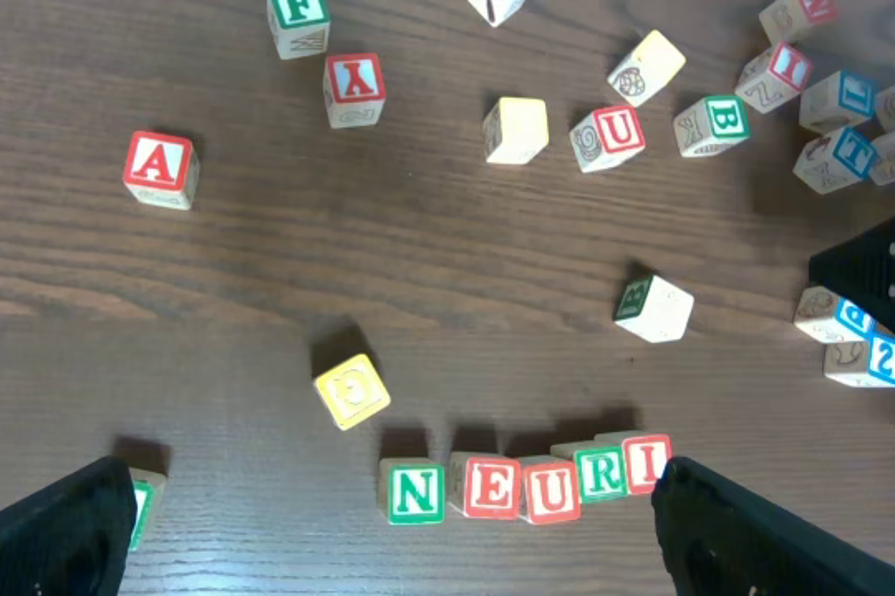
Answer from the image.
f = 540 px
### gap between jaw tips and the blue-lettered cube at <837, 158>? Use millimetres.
Around 430 mm to the blue-lettered cube at <837, 158>.

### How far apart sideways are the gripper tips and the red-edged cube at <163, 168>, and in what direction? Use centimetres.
Best guess: 11.7 cm to the left.

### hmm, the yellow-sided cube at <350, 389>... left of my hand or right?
Left for the yellow-sided cube at <350, 389>.

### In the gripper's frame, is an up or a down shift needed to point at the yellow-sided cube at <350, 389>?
Move down.

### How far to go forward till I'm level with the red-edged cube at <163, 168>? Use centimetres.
20.8 cm from the fingertips.

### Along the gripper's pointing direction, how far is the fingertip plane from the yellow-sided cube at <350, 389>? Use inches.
Approximately 6.2 in.

